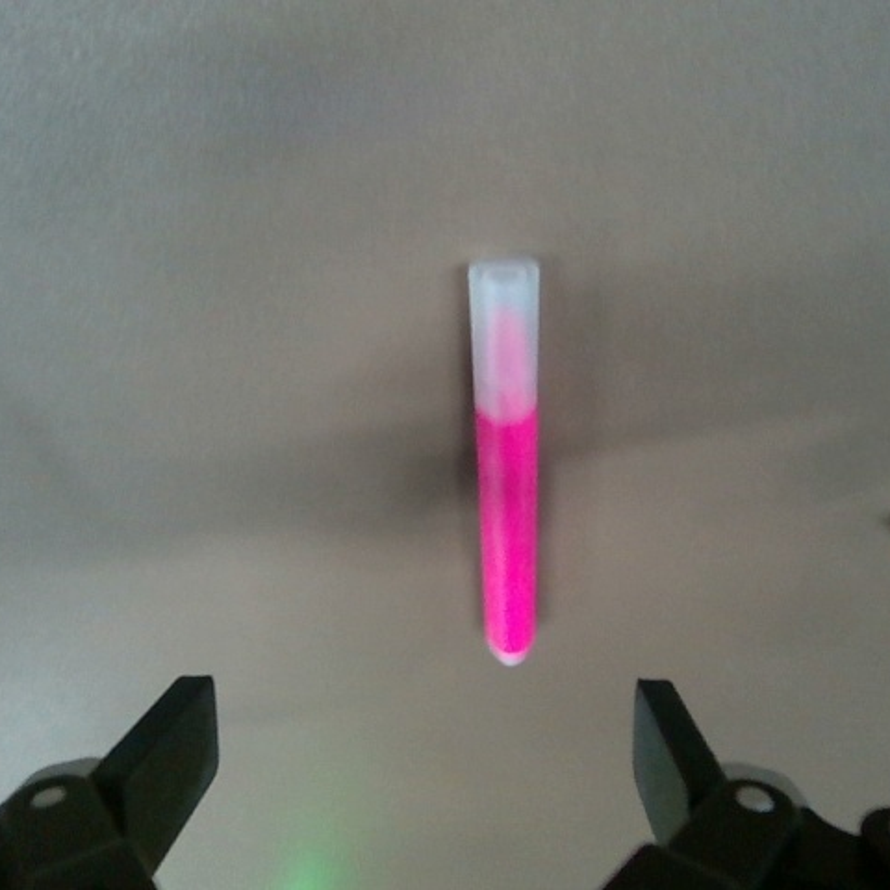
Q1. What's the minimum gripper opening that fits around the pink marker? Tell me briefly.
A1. The pink marker is approximately 0.015 meters in width.

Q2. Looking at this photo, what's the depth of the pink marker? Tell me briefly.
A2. The pink marker is at a depth of 0.159 meters.

